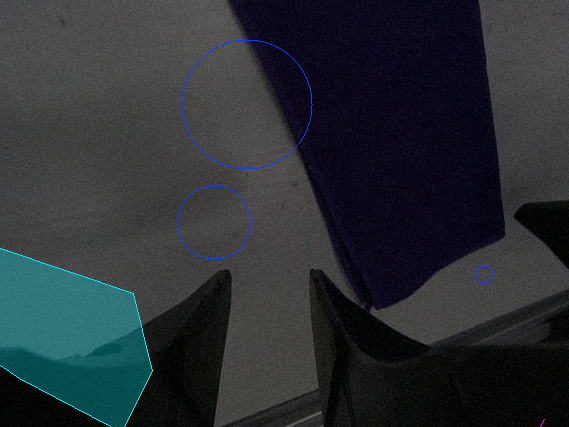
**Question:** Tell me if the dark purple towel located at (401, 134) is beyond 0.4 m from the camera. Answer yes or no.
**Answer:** no

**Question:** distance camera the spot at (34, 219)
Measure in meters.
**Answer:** 0.180

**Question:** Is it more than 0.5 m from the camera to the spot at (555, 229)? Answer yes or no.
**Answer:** no

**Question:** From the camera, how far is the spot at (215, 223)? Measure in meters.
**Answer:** 0.215

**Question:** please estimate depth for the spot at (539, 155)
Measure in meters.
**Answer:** 0.293

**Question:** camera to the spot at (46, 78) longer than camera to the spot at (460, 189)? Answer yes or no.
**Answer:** no

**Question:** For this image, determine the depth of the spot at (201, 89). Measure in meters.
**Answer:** 0.186

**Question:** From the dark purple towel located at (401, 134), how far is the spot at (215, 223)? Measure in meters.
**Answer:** 0.137

